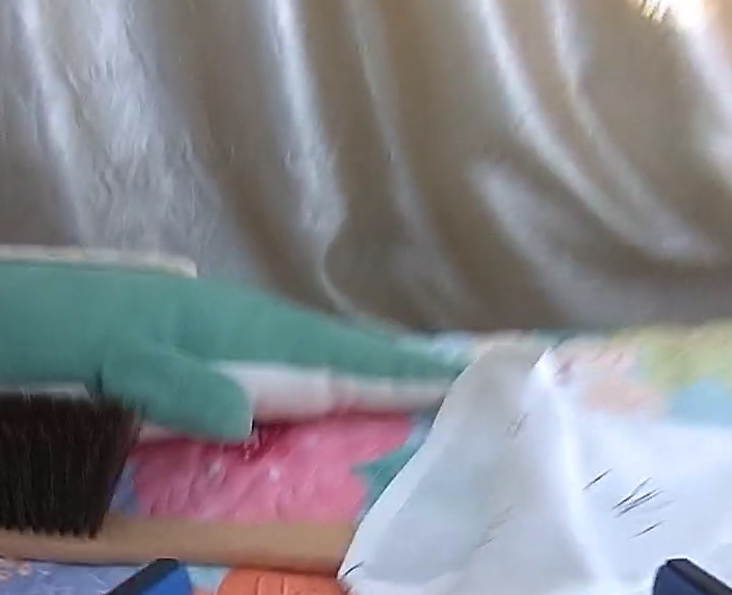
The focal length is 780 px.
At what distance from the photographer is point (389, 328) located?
786 mm

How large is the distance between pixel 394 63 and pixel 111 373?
43.5 centimetres

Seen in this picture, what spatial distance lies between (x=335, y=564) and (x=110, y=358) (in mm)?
144

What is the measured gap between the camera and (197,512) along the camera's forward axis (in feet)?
1.232

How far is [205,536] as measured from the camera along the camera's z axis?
0.354 m

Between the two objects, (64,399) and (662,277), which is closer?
(64,399)

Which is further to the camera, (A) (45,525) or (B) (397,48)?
(B) (397,48)

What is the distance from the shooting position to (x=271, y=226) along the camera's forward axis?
0.739 m

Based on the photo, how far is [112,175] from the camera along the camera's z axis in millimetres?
701

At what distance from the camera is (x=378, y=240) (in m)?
0.761

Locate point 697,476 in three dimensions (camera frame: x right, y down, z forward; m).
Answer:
(0.168, 0.088, 0.363)

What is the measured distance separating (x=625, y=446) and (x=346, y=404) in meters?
0.150

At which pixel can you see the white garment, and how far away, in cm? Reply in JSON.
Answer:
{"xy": [540, 534], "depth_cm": 30.8}

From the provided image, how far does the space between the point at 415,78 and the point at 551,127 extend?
128 millimetres

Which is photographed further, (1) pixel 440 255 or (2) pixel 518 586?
(1) pixel 440 255

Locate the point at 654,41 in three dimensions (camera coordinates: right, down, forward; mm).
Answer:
(232, -216, 588)

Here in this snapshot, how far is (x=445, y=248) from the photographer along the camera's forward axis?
76.1 centimetres

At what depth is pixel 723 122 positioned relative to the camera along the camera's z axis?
0.603 m
